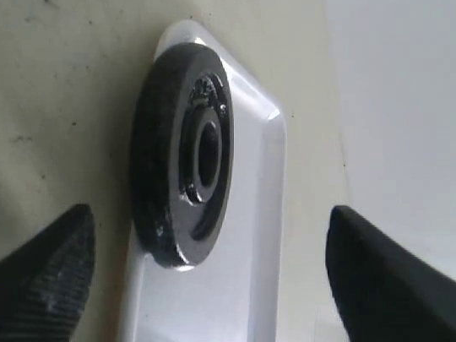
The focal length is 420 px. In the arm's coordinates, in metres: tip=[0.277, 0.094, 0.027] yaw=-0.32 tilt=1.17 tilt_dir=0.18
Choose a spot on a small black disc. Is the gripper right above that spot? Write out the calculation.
Small black disc: pixel (181, 147)
Where the gripper would land: (86, 219)
Offset right in the image ≈ 0.020 m
Offset up in the image ≈ 0.025 m
Image right, in the arm's axes = (cos(yaw), sin(yaw)) = (cos(-0.32), sin(-0.32)) = (0.949, -0.315)
Image up, in the arm's axes = (-sin(yaw), cos(yaw)) = (0.315, 0.949)
Move = offset right · image right + offset up · image up = 0.020 · (0.949, -0.315) + 0.025 · (0.315, 0.949) = (0.027, 0.017) m
Target = tip + move = (0.277, 0.094) + (0.027, 0.017) = (0.304, 0.111) m
Distance to move = √(0.027² + 0.017²) = 0.032 m
Lined up (within 0.02 m)? 0.032 ≥ 0.02, so no
